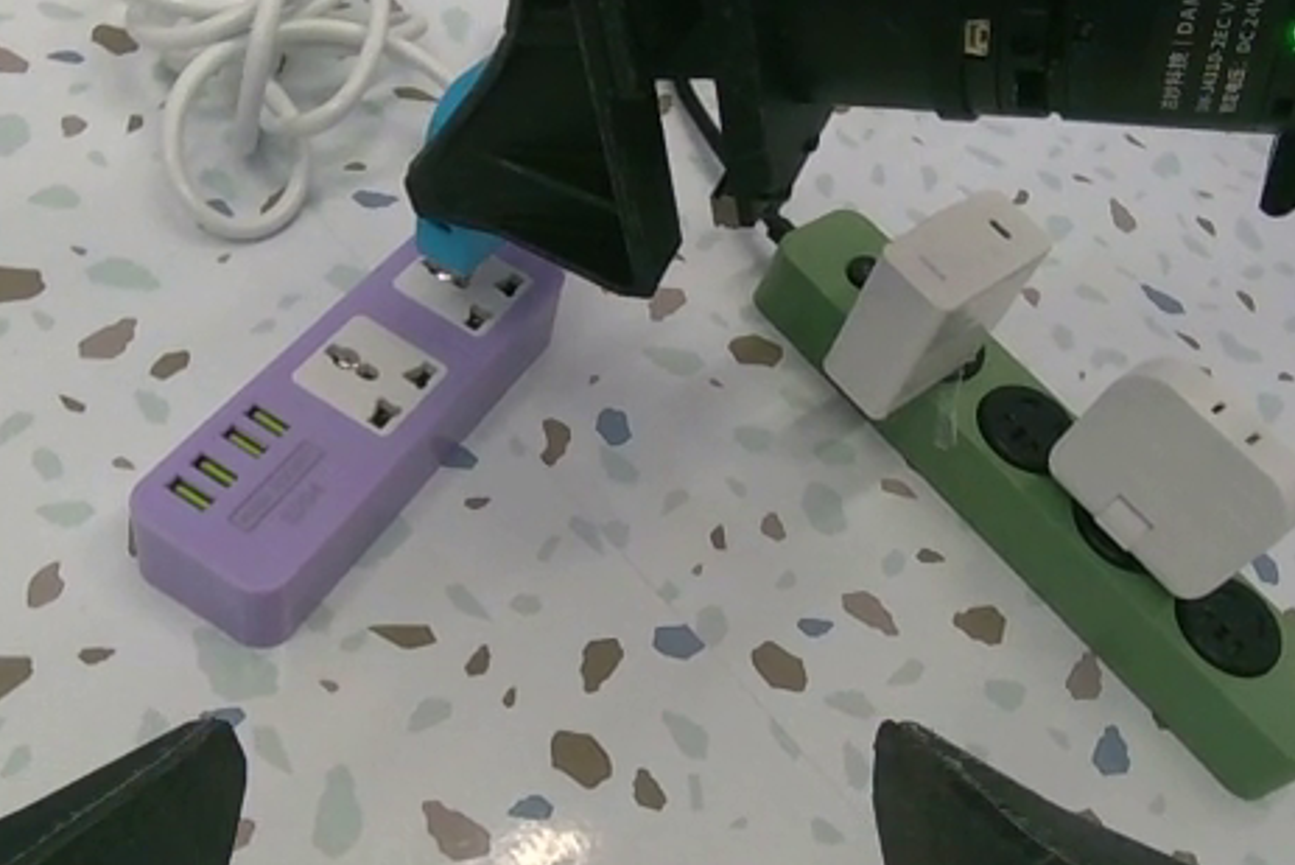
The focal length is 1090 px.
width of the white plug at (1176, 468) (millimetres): 63
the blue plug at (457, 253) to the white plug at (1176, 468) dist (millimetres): 218
